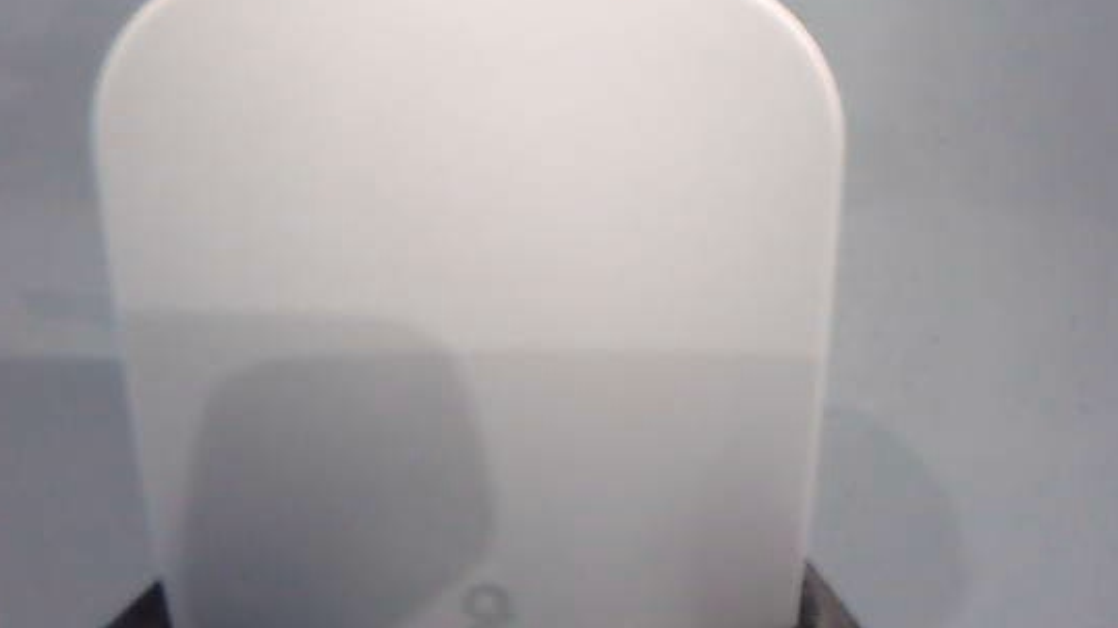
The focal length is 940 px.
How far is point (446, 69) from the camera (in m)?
0.077
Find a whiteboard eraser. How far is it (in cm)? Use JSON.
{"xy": [473, 336], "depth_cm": 8.3}
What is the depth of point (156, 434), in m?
0.082
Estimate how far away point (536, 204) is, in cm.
8.0
